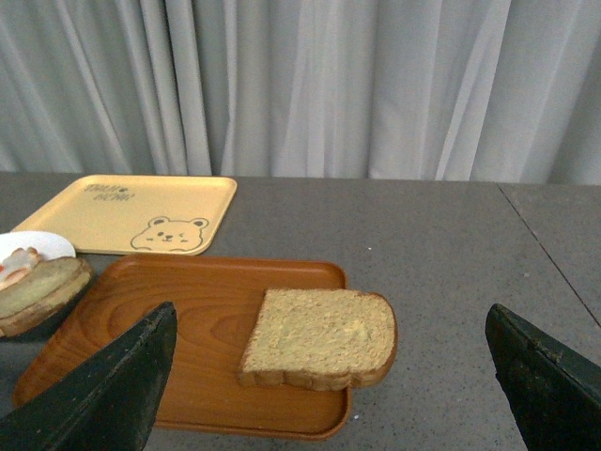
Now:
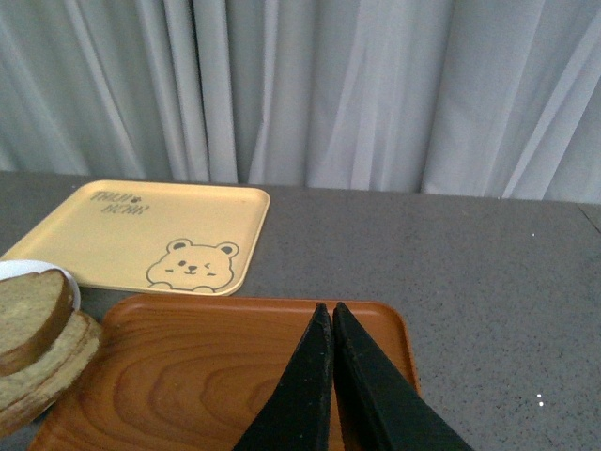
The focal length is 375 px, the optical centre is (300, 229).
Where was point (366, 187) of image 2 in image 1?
[321, 175]
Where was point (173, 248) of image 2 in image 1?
[153, 223]
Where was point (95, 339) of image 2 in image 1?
[87, 273]
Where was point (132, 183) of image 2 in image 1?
[120, 177]
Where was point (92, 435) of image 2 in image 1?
[86, 346]
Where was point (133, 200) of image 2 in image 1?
[121, 190]
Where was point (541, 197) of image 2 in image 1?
[467, 178]
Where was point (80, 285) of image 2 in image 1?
[76, 250]
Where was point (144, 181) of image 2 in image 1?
[130, 175]
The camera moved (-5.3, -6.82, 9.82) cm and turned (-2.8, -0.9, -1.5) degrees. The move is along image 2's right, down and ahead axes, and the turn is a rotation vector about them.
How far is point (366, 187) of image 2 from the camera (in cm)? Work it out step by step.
In image 1: (321, 175)
Lens distortion: small
Corrected for the turn = (321, 175) rotated by (2.8, 0.9, 1.5) degrees = (329, 157)
Disparity in x = 329 − 366 = -37 px
Pixels from centre = 329 − 300 = 29 px
Depth = (focal length × move right − pixels from centre × move ahead) ÷ disparity = (375 × (-5.3) − 29 × 9.82) ÷ (-37) = (-1987.5 − 284.78) ÷ (-37) = -2272.28 ÷ (-37) = 61.4 cm
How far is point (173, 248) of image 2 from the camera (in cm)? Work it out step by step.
In image 1: (153, 223)
Lens distortion: small
Corrected for the turn = (153, 223) rotated by (2.8, 0.9, 1.5) degrees = (160, 201)
Disparity in y = 201 − 248 = -47 px
Pixels from centre = 201 − 229 = -28 px
Depth = (focal length × move down − pixels from centre × move ahead) ÷ disparity = (375 × (-6.82) − (-28) × 9.82) ÷ (-47) = (-2557.5 − (-274.96)) ÷ (-47) = -2282.54 ÷ (-47) = 48.6 cm
